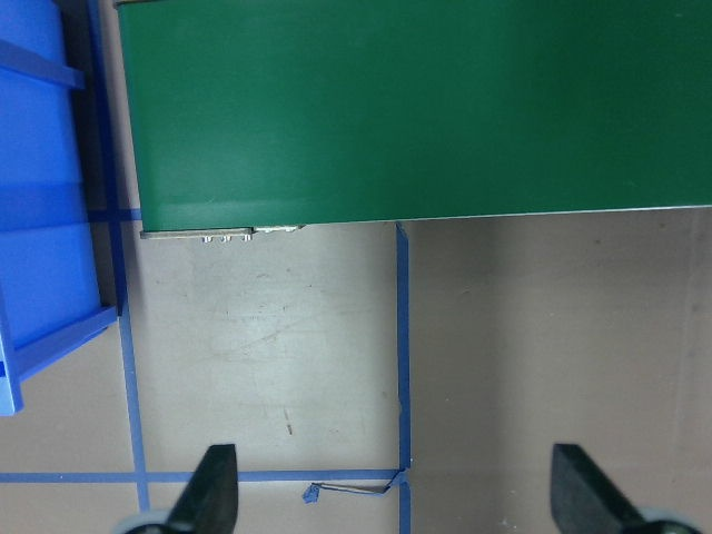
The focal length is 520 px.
[INFO] shallower of the spot at (339, 159) and the spot at (536, 328): the spot at (339, 159)
[INFO] the spot at (680, 392) depth value: 44.4 cm
[INFO] the spot at (493, 315) camera range: 43.6 cm
